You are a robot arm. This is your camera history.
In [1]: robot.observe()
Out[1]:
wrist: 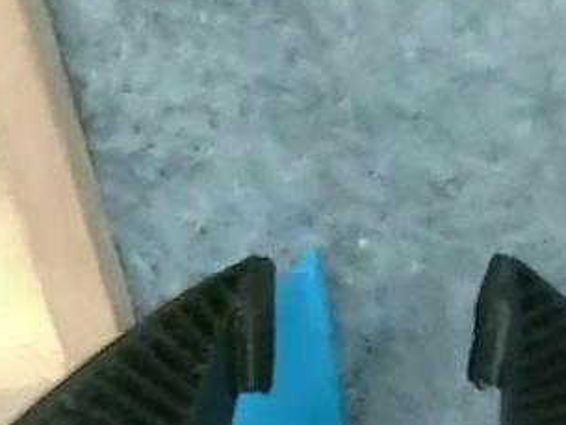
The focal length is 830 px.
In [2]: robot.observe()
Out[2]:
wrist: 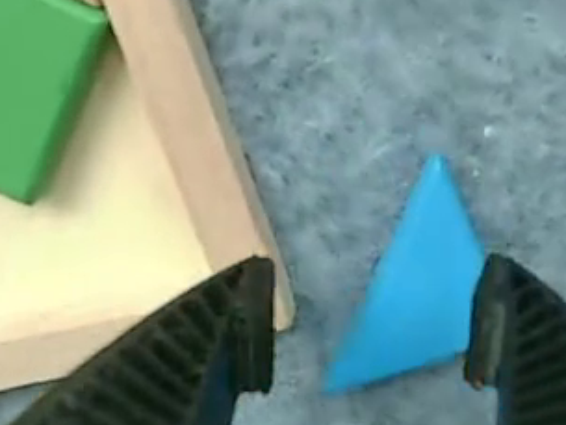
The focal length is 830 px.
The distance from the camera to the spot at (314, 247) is fourteen centimetres.
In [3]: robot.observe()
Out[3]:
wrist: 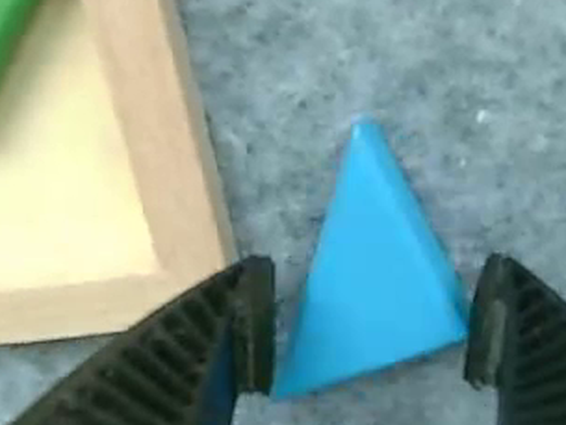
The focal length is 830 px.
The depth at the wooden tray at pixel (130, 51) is eleven centimetres.
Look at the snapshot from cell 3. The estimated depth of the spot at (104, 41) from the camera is eleven centimetres.
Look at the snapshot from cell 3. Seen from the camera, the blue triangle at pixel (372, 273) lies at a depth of twelve centimetres.
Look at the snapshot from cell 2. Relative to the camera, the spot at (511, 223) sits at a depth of fourteen centimetres.
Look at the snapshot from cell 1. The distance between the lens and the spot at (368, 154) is thirteen centimetres.
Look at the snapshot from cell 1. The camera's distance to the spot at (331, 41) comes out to twelve centimetres.
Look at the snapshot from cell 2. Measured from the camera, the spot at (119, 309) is fifteen centimetres away.
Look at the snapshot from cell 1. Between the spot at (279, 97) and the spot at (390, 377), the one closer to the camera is the spot at (279, 97).
